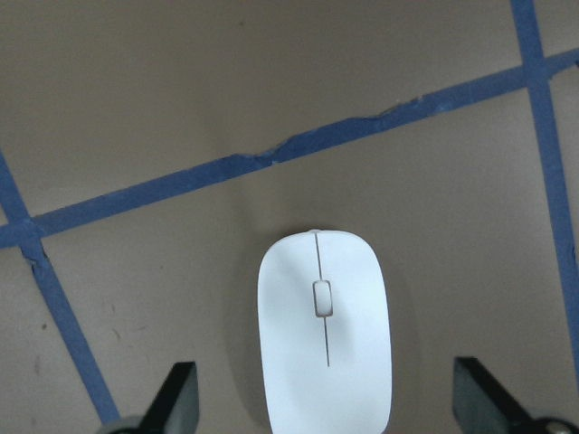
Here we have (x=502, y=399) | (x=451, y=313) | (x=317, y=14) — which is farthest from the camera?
(x=451, y=313)

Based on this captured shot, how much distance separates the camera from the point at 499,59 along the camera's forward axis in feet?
0.61

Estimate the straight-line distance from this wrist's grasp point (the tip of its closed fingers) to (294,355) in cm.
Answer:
2.6

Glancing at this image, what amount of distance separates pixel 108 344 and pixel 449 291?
0.17 meters

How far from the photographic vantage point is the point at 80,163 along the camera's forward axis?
0.614ft

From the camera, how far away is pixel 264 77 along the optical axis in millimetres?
183

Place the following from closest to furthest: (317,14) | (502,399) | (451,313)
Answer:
(502,399) → (317,14) → (451,313)

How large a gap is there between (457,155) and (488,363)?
10.9 cm

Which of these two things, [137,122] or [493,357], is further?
[493,357]

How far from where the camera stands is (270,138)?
188 mm

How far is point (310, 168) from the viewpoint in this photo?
0.19 m

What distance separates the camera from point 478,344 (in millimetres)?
214

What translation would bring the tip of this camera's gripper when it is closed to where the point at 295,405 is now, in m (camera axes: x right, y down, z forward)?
(-0.010, 0.029, 0.032)

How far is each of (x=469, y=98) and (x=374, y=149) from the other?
48 mm

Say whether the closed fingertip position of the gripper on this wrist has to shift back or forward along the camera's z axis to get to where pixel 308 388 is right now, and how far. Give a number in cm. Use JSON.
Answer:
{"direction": "forward", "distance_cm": 2.9}

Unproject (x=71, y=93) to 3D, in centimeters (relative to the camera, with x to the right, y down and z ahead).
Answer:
(-9.5, -5.3, 18.1)

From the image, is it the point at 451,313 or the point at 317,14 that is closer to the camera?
the point at 317,14

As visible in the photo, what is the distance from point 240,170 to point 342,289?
0.07m

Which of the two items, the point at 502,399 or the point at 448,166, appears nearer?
the point at 502,399

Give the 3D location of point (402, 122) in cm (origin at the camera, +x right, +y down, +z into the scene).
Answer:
(5.0, -4.3, 18.9)

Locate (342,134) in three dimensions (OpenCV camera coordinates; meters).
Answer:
(0.023, -0.037, 0.189)

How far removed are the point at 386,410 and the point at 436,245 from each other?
0.266 ft

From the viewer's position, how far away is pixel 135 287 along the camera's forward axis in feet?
0.66

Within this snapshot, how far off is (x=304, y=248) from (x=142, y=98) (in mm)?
96

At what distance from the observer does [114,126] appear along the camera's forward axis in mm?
185

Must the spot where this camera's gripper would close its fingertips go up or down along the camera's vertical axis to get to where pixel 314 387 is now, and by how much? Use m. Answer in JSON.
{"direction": "down", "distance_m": 0.019}

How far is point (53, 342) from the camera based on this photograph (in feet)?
0.67
